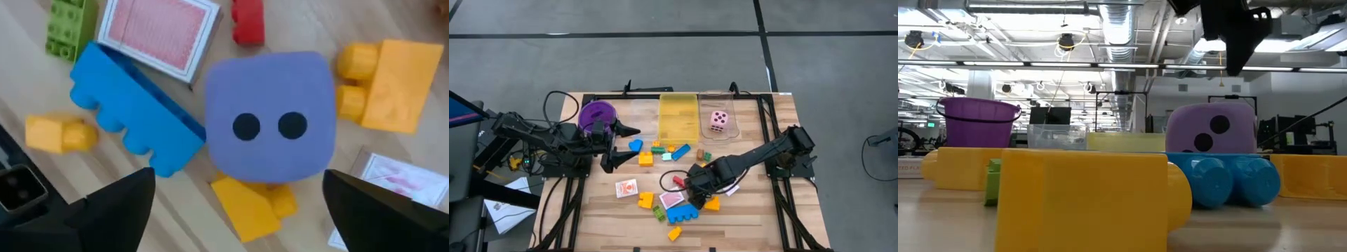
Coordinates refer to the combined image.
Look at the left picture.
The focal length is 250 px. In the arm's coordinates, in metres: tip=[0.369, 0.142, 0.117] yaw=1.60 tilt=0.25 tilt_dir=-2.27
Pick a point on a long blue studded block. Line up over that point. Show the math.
Long blue studded block: pixel (137, 122)
Spot straight below the gripper: (249, 151)
Gap right in the picture: about -0.100 m
Gap up in the picture: about 0.009 m
Picture right, in the arm's axes = (cos(yaw), sin(yaw)) = (cos(1.60), sin(1.60)) = (-0.029, 1.000)
Picture up, in the arm's axes = (-sin(yaw), cos(yaw)) = (-1.000, -0.029)
Move = gap right * picture right + gap up * picture up = -0.100 * (-0.029, 1.000) + 0.009 * (-1.000, -0.029) = (-0.006, -0.100) m
Target = tip + move = (0.369, 0.142) + (-0.006, -0.100) = (0.363, 0.042) m
Length of the move = sqrt((-0.006)^2 + (-0.100)^2) = 0.100 m
Lined up before moving (within 0.02 m)? 0.100 >= 0.02, so no
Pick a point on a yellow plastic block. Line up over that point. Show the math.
Yellow plastic block: pixel (390, 81)
Spot straight below the gripper: (249, 151)
Gap right in the picture: about 0.095 m
Gap up in the picture: about 0.044 m
Picture right, in the arm's axes = (cos(yaw), sin(yaw)) = (cos(1.60), sin(1.60)) = (-0.029, 1.000)
Picture up, in the arm's axes = (-sin(yaw), cos(yaw)) = (-1.000, -0.029)
Move = gap right * picture right + gap up * picture up = 0.095 * (-0.029, 1.000) + 0.044 * (-1.000, -0.029) = (-0.047, 0.094) m
Target = tip + move = (0.369, 0.142) + (-0.047, 0.094) = (0.322, 0.236) m
Length of the move = sqrt((-0.047)^2 + 0.094^2) = 0.105 m
Lined up before moving (within 0.02 m)? 0.105 >= 0.02, so no
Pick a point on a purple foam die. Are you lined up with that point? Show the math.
Purple foam die: pixel (269, 128)
Spot straight below the gripper: (249, 151)
Gap right in the picture: about 0.012 m
Gap up in the picture: about 0.015 m
Picture right, in the arm's axes = (cos(yaw), sin(yaw)) = (cos(1.60), sin(1.60)) = (-0.029, 1.000)
Picture up, in the arm's axes = (-sin(yaw), cos(yaw)) = (-1.000, -0.029)
Move = gap right * picture right + gap up * picture up = 0.012 * (-0.029, 1.000) + 0.015 * (-1.000, -0.029) = (-0.015, 0.012) m
Target = tip + move = (0.369, 0.142) + (-0.015, 0.012) = (0.354, 0.154) m
Length of the move = sqrt((-0.015)^2 + 0.012^2) = 0.019 m
Lined up (within 0.02 m)? 0.019 < 0.02, so yes
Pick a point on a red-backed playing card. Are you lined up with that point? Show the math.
Red-backed playing card: pixel (159, 31)
Spot straight below the gripper: (249, 151)
Gap right in the picture: about -0.081 m
Gap up in the picture: about 0.084 m
Picture right, in the arm's axes = (cos(yaw), sin(yaw)) = (cos(1.60), sin(1.60)) = (-0.029, 1.000)
Picture up, in the arm's axes = (-sin(yaw), cos(yaw)) = (-1.000, -0.029)
Move = gap right * picture right + gap up * picture up = -0.081 * (-0.029, 1.000) + 0.084 * (-1.000, -0.029) = (-0.082, -0.083) m
Target = tip + move = (0.369, 0.142) + (-0.082, -0.083) = (0.287, 0.059) m
Length of the move = sqrt((-0.082)^2 + (-0.083)^2) = 0.117 m
Lined up (within 0.02 m)? 0.117 >= 0.02, so no
